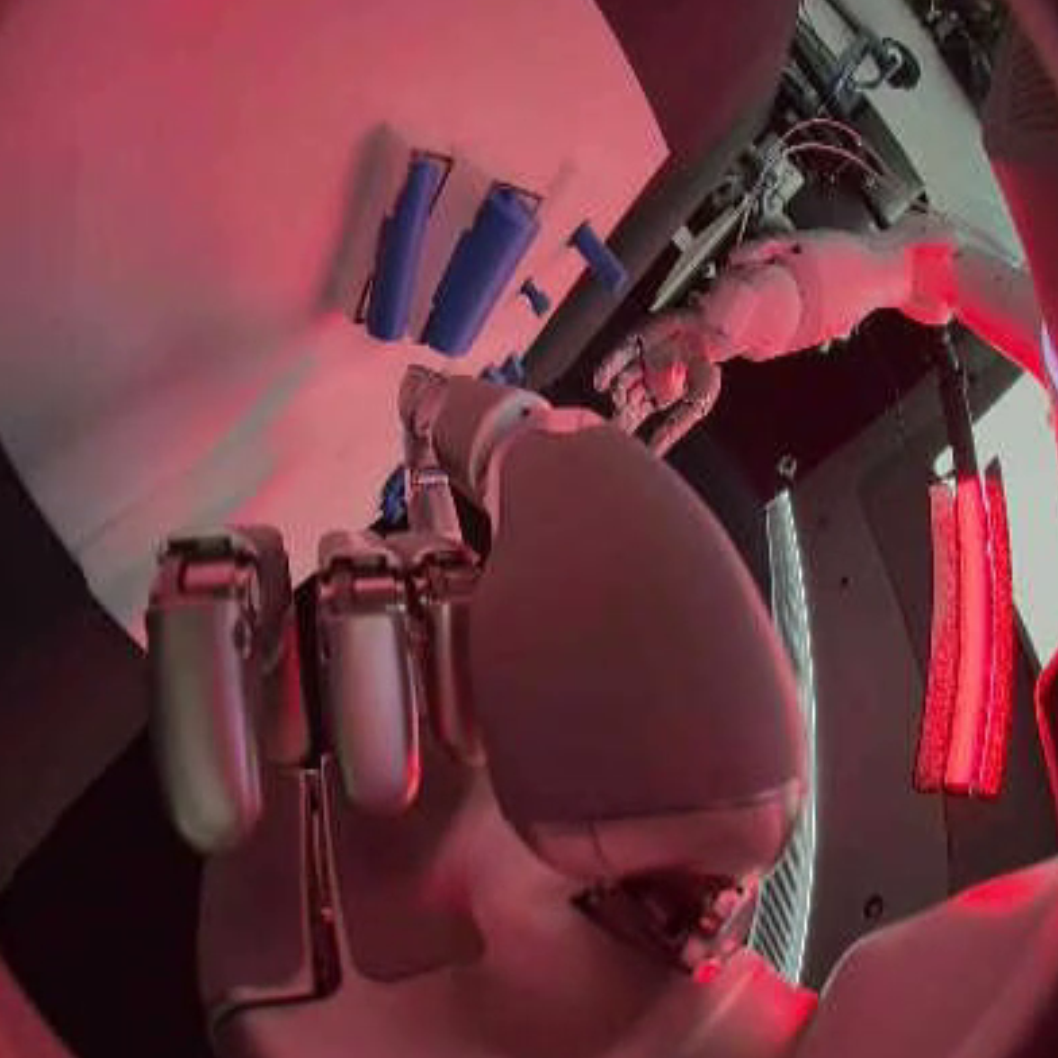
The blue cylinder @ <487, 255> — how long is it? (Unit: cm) 6.1 cm.
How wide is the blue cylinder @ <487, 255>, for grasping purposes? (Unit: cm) 2.3 cm.
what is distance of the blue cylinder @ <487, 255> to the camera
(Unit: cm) 12.8 cm.
